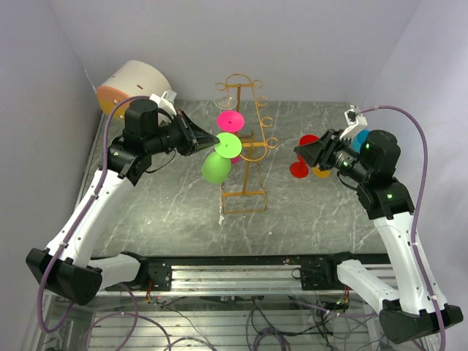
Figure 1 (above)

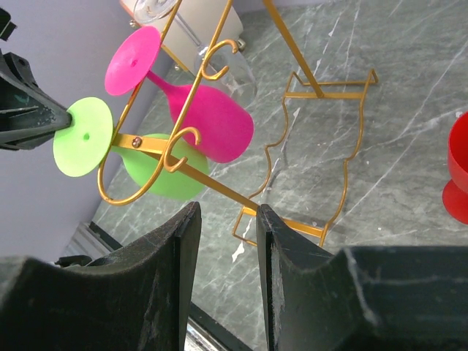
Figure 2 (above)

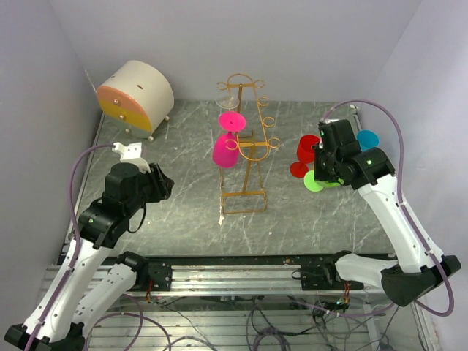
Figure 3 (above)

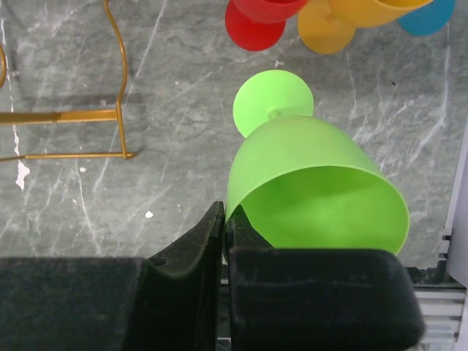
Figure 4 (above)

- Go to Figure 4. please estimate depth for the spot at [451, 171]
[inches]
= 15.7
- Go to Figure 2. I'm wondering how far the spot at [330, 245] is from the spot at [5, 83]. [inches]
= 17.7
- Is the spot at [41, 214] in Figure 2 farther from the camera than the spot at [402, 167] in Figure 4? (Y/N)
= Y
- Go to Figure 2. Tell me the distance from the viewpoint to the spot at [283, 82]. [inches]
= 24.5
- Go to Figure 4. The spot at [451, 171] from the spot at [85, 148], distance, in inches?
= 19.8
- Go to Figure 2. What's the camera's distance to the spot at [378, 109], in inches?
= 19.0
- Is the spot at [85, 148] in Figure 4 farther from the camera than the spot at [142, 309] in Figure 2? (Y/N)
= Y
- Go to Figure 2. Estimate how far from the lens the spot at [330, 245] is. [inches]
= 17.5
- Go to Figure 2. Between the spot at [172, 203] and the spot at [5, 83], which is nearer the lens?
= spot at [5, 83]
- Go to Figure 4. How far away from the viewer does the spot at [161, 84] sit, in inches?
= 14.3
